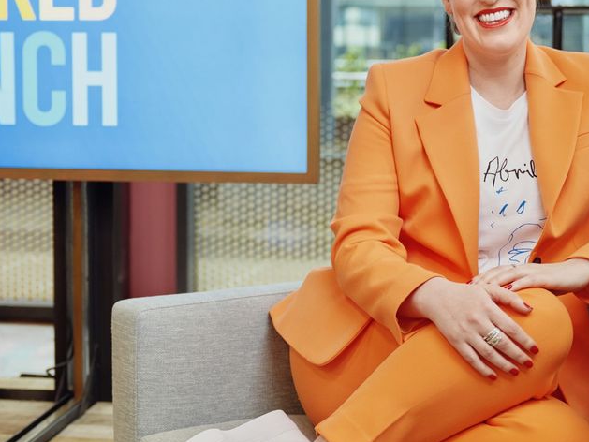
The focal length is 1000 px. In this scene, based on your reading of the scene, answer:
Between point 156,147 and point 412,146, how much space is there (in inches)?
31.1

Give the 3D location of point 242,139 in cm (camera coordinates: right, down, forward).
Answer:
(-11, -18, 220)

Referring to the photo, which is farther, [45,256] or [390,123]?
[45,256]

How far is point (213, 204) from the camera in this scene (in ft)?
10.8

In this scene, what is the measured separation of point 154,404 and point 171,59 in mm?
881

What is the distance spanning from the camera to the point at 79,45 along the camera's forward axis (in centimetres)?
220

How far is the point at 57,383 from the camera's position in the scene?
2.44 metres

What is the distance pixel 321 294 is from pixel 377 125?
0.95 ft

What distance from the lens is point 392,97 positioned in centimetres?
165

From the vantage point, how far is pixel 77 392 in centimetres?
242

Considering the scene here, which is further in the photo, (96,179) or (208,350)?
(96,179)

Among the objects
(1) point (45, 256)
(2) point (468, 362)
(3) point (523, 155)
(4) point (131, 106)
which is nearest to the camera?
(2) point (468, 362)

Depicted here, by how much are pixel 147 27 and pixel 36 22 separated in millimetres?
244

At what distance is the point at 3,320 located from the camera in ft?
11.4

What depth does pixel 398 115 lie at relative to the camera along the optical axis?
1.63m

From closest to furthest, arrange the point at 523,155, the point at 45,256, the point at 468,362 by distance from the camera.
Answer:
the point at 468,362
the point at 523,155
the point at 45,256

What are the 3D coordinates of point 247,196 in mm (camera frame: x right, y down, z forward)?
(-153, -82, 3296)

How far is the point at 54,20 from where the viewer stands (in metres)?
2.19

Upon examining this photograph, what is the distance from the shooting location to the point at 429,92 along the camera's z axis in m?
1.64

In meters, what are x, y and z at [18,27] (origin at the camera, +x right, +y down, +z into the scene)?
(-0.61, -0.42, 2.20)

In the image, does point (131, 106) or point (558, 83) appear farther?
point (131, 106)

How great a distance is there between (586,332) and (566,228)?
6.4 inches

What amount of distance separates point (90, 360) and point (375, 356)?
1.16 meters
